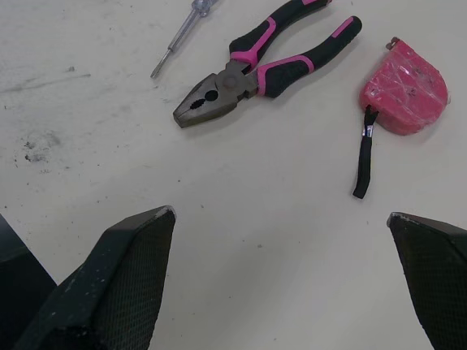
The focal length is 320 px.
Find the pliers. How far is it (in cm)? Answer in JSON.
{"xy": [215, 97], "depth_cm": 20.7}
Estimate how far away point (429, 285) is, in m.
0.079
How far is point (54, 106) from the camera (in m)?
0.200
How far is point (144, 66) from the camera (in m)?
0.216
